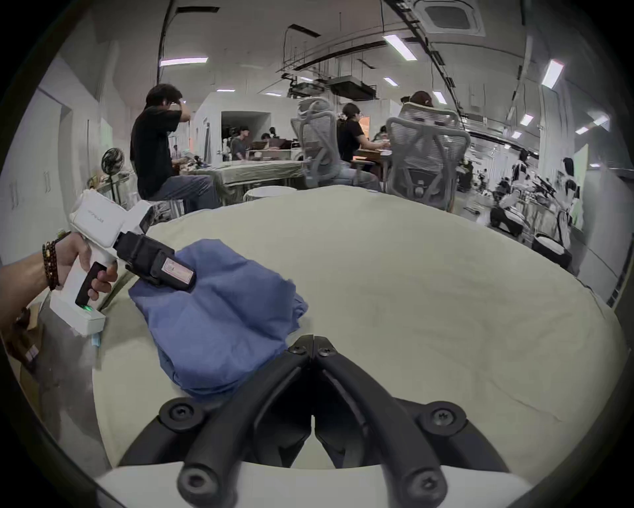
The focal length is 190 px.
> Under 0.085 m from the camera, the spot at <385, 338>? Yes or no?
No
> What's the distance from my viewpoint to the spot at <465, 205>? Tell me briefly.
Looks like 3.37 m.
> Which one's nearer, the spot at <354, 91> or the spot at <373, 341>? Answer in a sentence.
The spot at <373, 341> is in front.
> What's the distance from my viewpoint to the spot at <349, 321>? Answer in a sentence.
The depth is 0.22 m.
